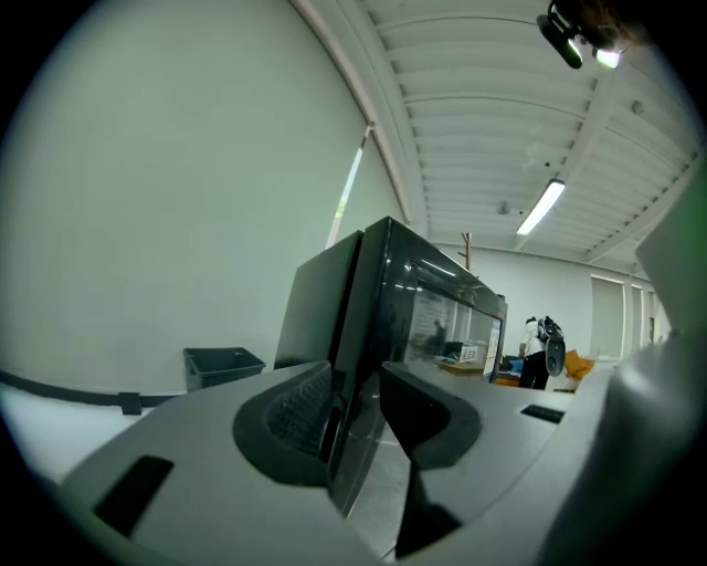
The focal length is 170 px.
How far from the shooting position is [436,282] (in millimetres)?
138

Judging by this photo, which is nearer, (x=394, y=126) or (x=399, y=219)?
(x=394, y=126)

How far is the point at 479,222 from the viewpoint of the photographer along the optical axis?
8.646 ft

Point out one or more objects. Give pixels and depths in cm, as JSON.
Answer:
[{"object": "fridge", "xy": [388, 299], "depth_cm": 11.7}]

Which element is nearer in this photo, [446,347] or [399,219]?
[446,347]

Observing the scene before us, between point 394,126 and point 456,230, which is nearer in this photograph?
point 394,126

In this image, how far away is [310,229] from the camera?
89.5 cm

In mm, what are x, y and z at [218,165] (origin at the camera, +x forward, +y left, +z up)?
(418, 484, 399)

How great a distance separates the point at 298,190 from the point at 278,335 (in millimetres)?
754

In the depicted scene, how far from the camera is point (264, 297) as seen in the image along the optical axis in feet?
2.325

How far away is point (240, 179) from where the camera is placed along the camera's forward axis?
1.663ft

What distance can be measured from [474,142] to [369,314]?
7.655 ft

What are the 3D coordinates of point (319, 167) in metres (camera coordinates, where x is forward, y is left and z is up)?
(0.853, 0.211, 0.645)

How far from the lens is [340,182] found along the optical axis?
105.1 centimetres

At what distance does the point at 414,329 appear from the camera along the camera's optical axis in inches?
5.01

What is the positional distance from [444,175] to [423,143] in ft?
1.948

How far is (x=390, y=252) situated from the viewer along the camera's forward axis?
11.9 cm

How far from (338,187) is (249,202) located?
0.647 meters
